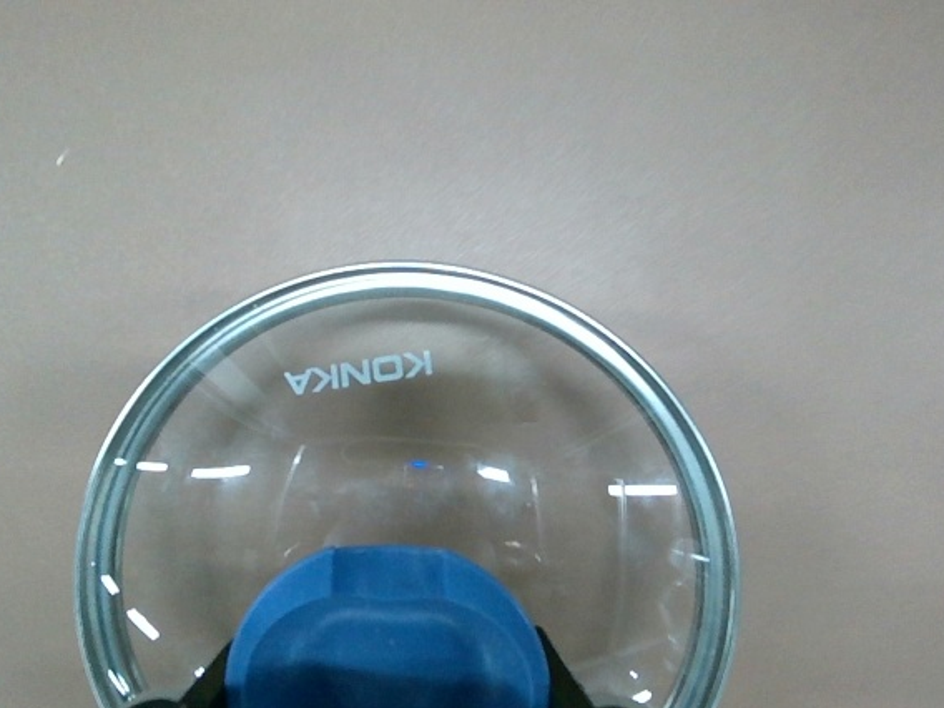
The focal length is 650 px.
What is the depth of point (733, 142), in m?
0.209
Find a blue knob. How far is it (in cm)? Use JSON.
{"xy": [384, 672], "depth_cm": 12.3}
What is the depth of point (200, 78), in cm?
20.7
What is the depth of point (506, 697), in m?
0.122
